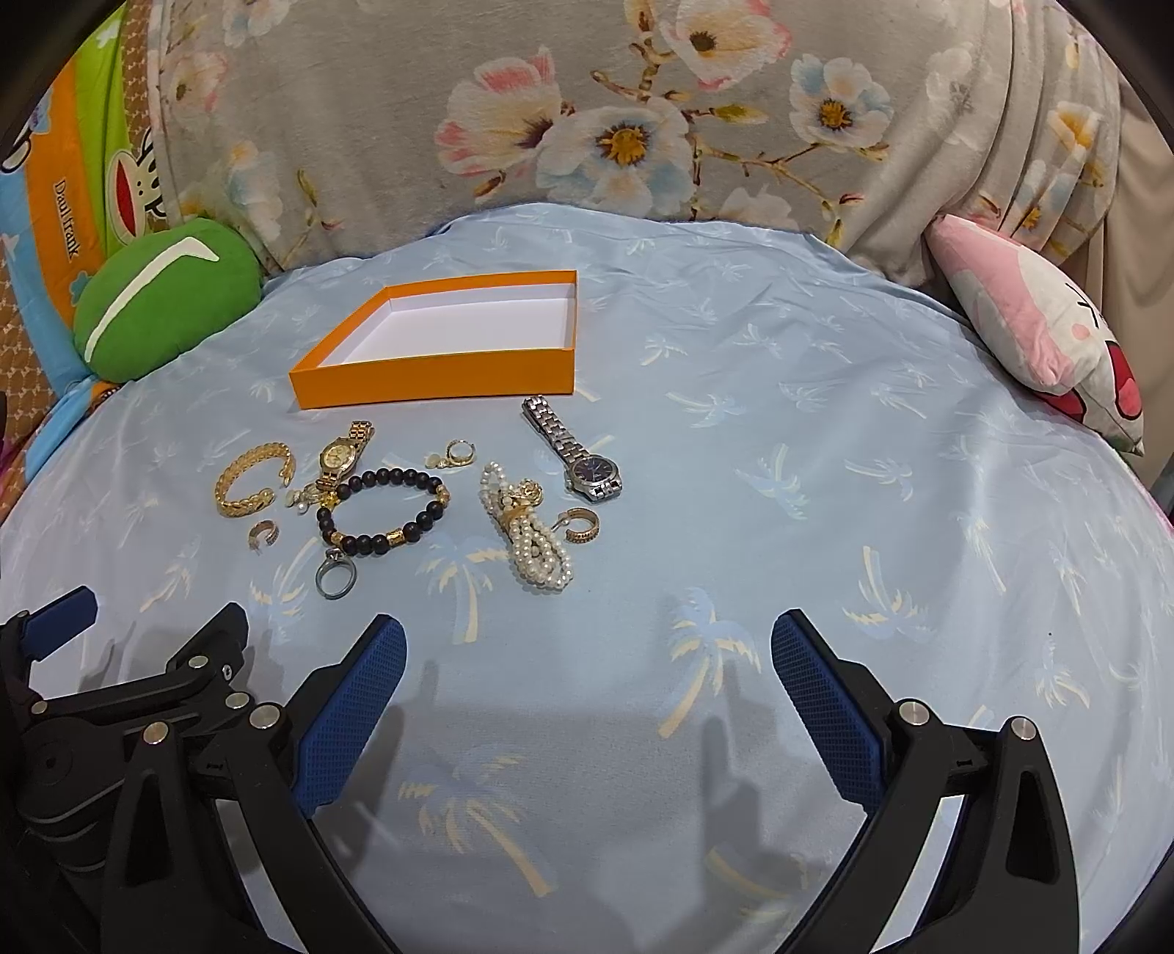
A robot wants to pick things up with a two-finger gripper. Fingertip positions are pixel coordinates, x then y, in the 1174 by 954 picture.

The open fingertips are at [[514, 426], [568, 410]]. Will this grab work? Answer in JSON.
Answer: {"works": true}

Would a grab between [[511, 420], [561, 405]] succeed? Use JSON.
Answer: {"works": true}

